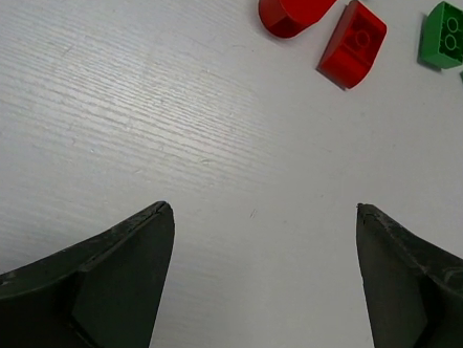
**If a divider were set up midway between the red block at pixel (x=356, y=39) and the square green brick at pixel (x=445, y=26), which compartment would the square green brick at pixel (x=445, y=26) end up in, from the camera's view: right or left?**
Right

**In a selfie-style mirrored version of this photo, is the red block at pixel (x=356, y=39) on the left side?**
Yes

